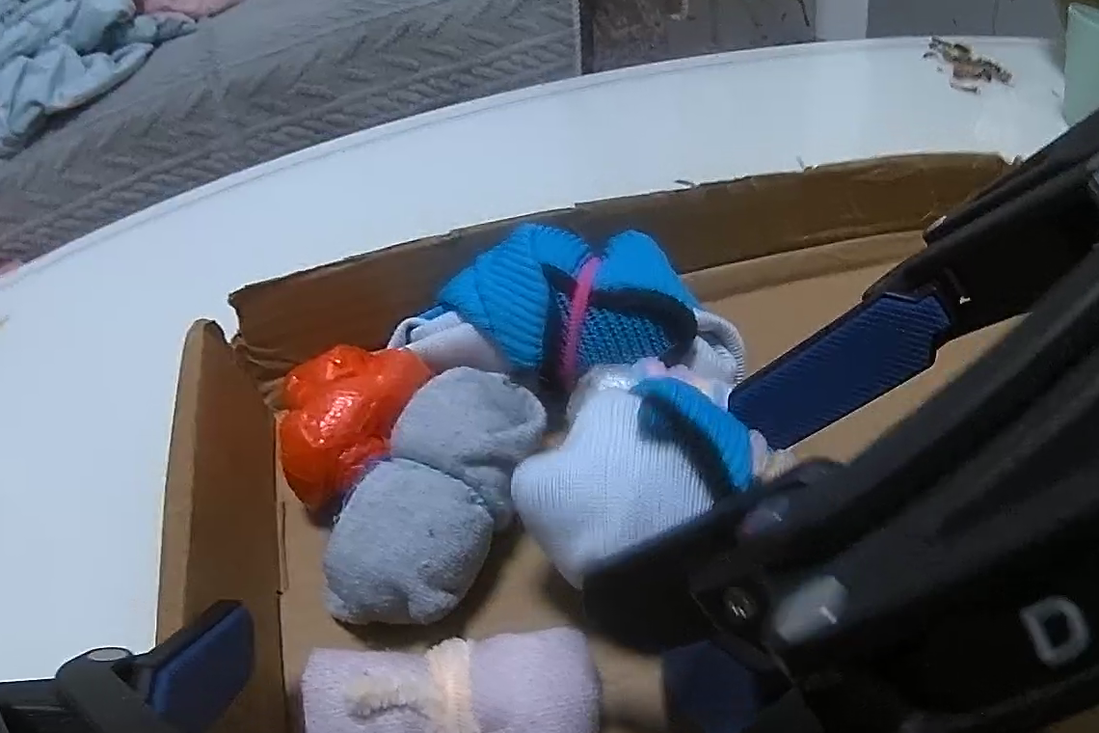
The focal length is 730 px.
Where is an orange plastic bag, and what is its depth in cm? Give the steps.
Position in the image: (344, 416)
Edge pixels: (280, 469), (401, 348)
Size in the image = √((401 − 280)² + (469 − 348)²) = 171 px
True size ≈ 4.8 cm
Distance = focal length × true size ÷ size in the image = 730 × 4.8 ÷ 171 = 20.5 cm
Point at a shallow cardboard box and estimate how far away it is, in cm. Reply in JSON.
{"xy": [219, 474], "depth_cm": 19.0}
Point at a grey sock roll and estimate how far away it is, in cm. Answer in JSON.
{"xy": [426, 493], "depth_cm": 16.9}
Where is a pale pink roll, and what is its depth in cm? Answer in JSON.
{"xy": [455, 715], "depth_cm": 14.5}
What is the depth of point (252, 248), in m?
0.33
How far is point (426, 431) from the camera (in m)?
0.18
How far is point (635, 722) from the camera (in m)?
0.16
